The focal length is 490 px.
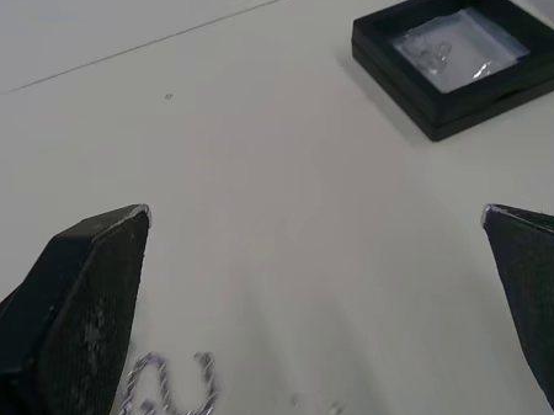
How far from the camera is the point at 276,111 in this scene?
0.219m

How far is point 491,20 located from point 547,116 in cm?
5.7

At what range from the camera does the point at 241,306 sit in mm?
166

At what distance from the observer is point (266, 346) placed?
157 millimetres

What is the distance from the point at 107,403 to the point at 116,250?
2.4 centimetres

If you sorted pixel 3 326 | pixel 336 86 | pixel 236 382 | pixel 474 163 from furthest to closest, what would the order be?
pixel 336 86 → pixel 474 163 → pixel 236 382 → pixel 3 326

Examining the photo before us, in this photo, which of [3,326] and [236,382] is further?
[236,382]

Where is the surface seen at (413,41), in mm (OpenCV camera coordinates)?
(65, -80, 227)

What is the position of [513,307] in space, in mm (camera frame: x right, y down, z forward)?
(44, 19, 92)

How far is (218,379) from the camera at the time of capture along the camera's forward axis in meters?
0.153

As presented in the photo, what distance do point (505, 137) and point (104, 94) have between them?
18.9cm

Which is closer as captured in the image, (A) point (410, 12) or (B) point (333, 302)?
(B) point (333, 302)

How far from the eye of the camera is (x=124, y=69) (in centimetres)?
25.1

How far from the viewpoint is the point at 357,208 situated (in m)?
0.182

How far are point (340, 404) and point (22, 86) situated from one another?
0.226 meters

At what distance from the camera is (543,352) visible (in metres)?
0.082

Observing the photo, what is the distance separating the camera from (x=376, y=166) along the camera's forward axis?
0.194 m

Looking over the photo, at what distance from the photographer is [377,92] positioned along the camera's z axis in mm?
218

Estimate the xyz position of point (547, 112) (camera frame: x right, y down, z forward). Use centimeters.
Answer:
(11.3, -3.9, 19.8)

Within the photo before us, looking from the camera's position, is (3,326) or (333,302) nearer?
(3,326)

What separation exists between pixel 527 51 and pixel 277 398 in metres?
0.175

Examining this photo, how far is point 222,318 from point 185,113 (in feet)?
0.341

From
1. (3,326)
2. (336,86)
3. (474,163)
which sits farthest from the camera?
(336,86)
